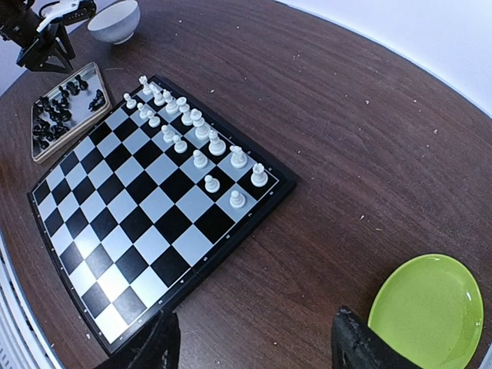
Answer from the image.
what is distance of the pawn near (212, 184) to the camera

26.9 cm

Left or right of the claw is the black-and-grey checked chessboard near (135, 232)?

left

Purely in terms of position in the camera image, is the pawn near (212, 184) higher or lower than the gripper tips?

higher

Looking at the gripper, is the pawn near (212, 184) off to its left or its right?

left

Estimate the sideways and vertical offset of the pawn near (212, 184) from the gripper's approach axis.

left: 4.1 cm, then down: 2.3 cm

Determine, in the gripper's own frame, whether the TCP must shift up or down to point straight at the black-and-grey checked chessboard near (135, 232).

down

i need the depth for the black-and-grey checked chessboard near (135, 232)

26.4 cm

